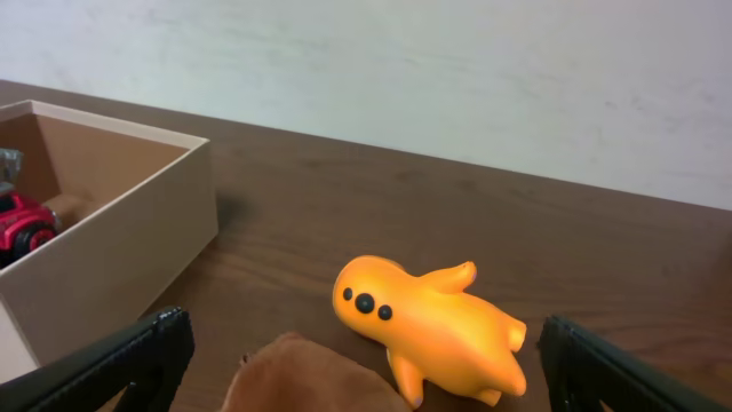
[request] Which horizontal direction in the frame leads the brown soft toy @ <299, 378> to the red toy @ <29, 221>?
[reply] Left
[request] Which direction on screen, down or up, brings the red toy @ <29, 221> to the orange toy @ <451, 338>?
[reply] Down
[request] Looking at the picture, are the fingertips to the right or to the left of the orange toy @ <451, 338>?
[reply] Left
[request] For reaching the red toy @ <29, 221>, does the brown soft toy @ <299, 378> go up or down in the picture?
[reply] Up
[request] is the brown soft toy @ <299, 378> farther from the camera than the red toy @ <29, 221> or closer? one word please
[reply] Closer
